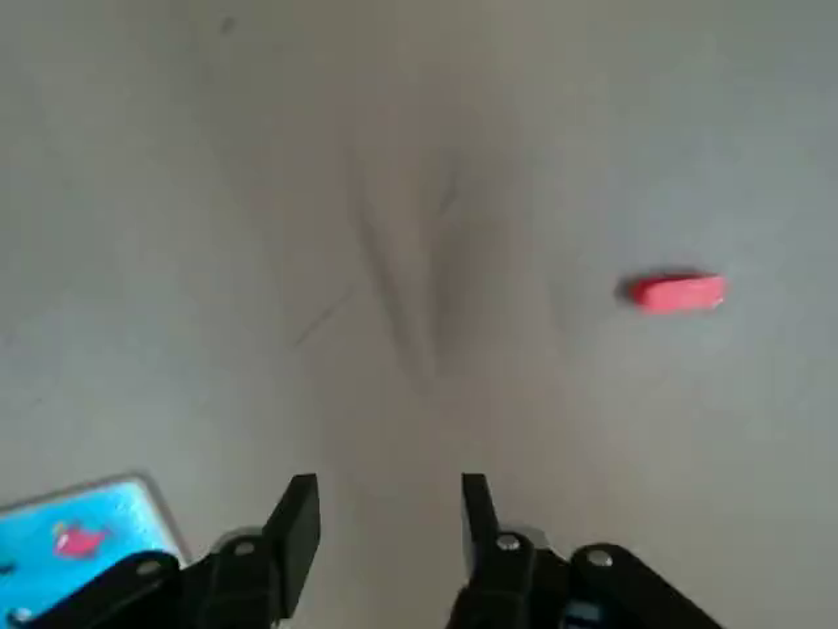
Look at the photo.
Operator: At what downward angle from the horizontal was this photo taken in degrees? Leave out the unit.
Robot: 76
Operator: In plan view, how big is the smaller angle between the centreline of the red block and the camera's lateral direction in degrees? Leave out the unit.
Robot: 3
